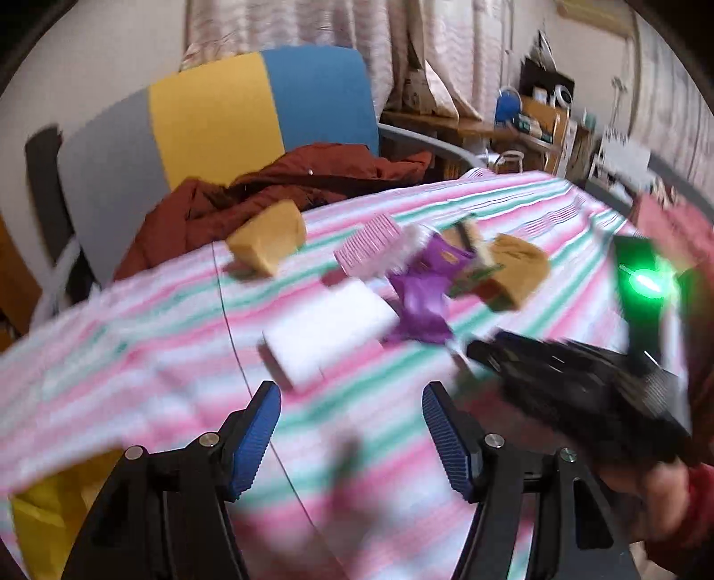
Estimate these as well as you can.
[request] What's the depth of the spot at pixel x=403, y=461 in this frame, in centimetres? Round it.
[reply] The depth is 16 centimetres.
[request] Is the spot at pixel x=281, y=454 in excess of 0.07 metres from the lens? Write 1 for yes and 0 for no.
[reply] 1
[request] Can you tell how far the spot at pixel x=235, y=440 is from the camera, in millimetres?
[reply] Close to 76 millimetres.
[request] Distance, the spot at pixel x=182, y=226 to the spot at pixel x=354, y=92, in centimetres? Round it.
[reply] Close to 79 centimetres.
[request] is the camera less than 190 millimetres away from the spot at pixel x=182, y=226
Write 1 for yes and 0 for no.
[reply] 0
